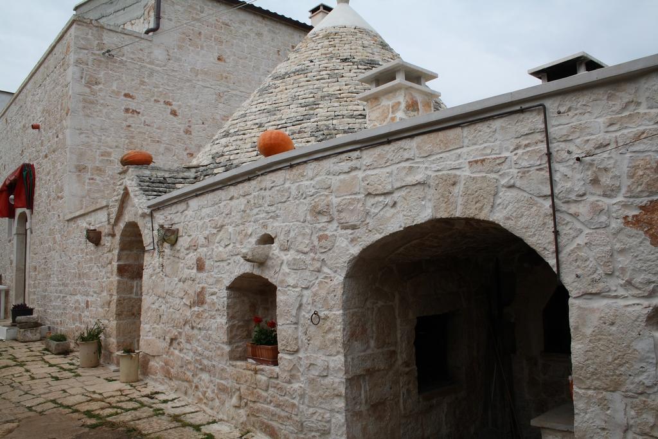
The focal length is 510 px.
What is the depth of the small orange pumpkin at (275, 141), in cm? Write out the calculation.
Endpoints: (256, 144), (294, 144)
Physical size: about 39.8 cm
Size in the image = 294 - 256 = 38 px
Distance from the camera = focal length * physical size / size in the image = 510 * 39.8 / 38 = 534.2 cm
